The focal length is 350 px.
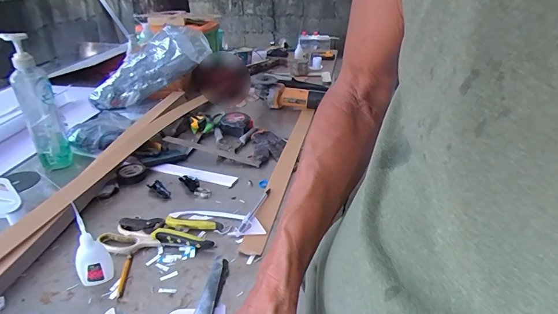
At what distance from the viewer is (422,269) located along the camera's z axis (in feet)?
0.740

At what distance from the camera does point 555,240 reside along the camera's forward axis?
16.5 cm

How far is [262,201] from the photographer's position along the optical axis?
66.9cm

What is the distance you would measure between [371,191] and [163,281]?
367mm

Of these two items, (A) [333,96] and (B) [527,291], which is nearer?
(B) [527,291]

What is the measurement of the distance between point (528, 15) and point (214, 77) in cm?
120.7

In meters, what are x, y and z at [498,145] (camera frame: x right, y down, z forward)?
(0.109, -0.006, 0.176)

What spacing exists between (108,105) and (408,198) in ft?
3.437

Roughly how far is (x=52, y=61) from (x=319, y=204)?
104.48 inches

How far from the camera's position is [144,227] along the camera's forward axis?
23.10 inches

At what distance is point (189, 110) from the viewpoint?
102.0 cm

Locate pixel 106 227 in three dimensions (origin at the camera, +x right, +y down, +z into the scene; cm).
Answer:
(-30.1, 12.3, 61.4)

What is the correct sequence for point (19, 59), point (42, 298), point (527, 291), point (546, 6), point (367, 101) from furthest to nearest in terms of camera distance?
point (19, 59), point (42, 298), point (367, 101), point (527, 291), point (546, 6)

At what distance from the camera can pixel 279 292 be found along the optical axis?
308mm

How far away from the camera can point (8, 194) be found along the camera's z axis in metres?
0.616

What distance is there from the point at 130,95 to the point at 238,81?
405 millimetres

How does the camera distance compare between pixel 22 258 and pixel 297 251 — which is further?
pixel 22 258

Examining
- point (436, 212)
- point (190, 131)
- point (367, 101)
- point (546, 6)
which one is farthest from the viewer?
point (190, 131)

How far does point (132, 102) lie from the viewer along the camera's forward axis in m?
1.056

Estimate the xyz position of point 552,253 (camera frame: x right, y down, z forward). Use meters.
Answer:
(0.130, 0.046, 0.167)

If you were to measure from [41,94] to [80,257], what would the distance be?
434 mm

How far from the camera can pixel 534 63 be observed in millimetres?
156

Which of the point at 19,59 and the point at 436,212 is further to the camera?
the point at 19,59
